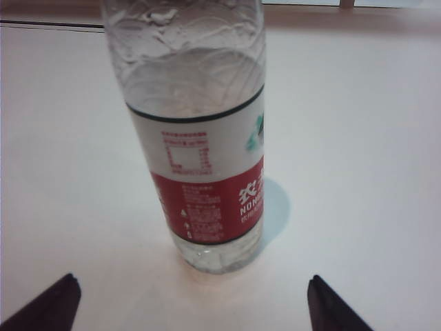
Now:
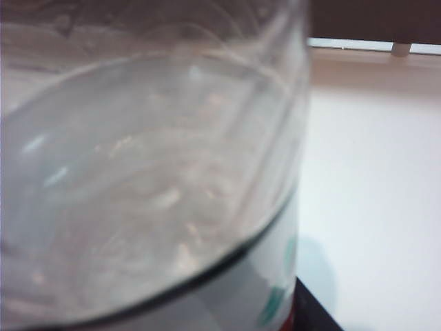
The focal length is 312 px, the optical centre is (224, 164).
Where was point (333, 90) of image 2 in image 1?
[290, 30]
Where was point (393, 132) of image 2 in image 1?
[340, 52]
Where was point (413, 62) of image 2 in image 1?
[357, 12]
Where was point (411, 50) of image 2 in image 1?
[354, 5]
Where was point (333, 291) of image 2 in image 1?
[289, 146]
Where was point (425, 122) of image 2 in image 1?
[366, 45]
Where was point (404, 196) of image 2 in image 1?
[348, 88]
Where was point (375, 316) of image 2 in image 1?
[324, 158]
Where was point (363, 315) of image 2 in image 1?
[314, 158]
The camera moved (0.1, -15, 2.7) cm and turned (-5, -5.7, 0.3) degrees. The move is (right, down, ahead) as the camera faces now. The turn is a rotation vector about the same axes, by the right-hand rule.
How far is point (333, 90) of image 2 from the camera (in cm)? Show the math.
In image 1: (290, 30)
Lens distortion: small
Corrected for the turn = (290, 30) rotated by (5, 5.7, -0.3) degrees = (326, -8)
Shift in y = -8 - 90 = -98 px
Pixels from centre = -8 - 164 = -172 px
Depth = (focal length * move down - pixels from centre * move ahead) / shift = (312 * (-15) - (-172) * 2.7) / (-98) = (-4680 - (-464.4)) / (-98) = -4215.6 / (-98) = 43.0 cm
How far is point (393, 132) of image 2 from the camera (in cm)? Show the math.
In image 1: (340, 52)
Lens distortion: small
Corrected for the turn = (340, 52) rotated by (5, 5.7, -0.3) degrees = (381, 14)
Shift in y = 14 - 132 = -118 px
Pixels from centre = 14 - 164 = -150 px
Depth = (focal length * move down - pixels from centre * move ahead) / shift = (312 * (-15) - (-150) * 2.7) / (-118) = (-4680 - (-405)) / (-118) = -4275 / (-118) = 36.2 cm
